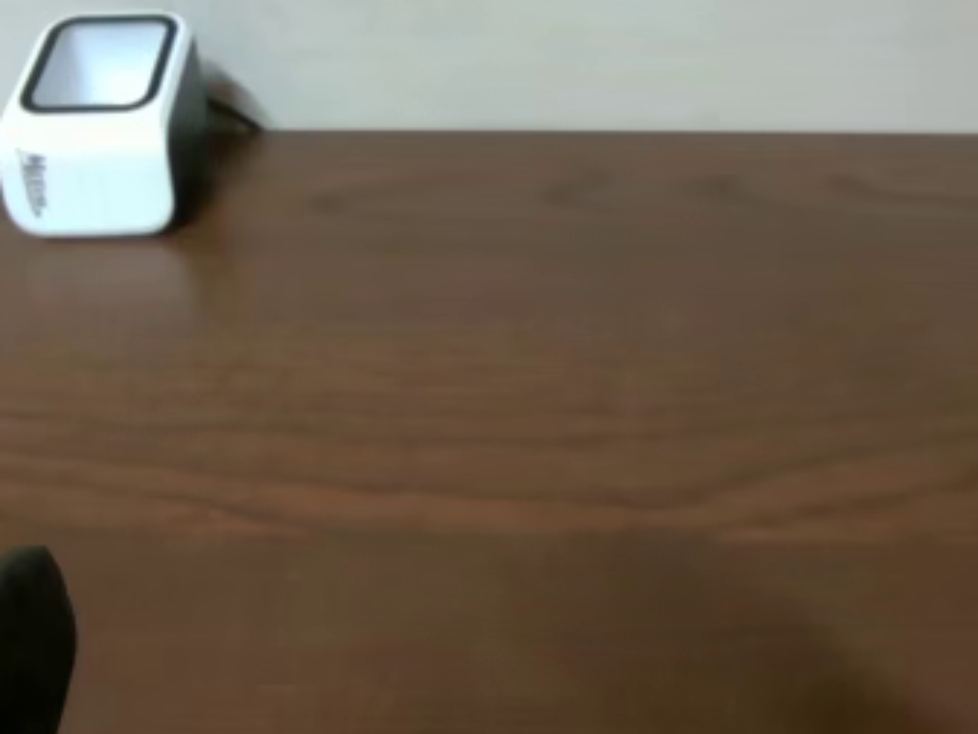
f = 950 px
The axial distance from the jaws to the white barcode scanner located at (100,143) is 38 cm.
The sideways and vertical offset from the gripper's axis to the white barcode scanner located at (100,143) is 21 cm to the left and 6 cm down.
